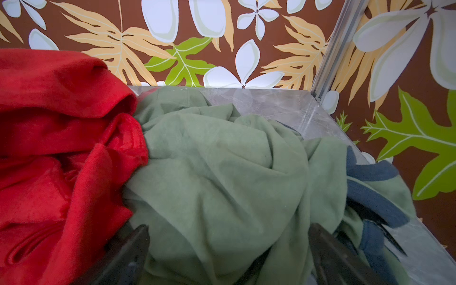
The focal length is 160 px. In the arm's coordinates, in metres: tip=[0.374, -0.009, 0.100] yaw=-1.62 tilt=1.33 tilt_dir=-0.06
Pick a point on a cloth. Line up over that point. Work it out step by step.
Cloth: at (73, 149)
Where the gripper would land: (224, 244)
Error right in the picture ≈ -0.111 m
Error up in the picture ≈ 0.048 m
Picture right, in the arm's axes = (cos(yaw), sin(yaw)) = (cos(-1.62), sin(-1.62)) = (-0.049, -0.999)
Picture up, in the arm's axes = (-sin(yaw), cos(yaw)) = (0.999, -0.049)
Move = error right × picture right + error up × picture up = -0.111 × (-0.049, -0.999) + 0.048 × (0.999, -0.049) = (0.053, 0.109) m
Target = tip + move = (0.374, -0.009) + (0.053, 0.109) = (0.427, 0.100) m
Length of the move = √(0.053² + 0.109²) = 0.121 m
Lined up already (within 0.02 m)? 0.121 ≥ 0.02, so no
